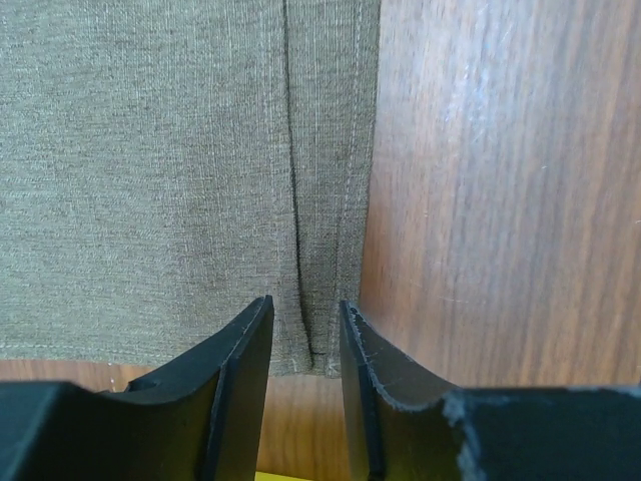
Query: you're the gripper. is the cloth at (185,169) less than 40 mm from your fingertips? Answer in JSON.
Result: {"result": false}
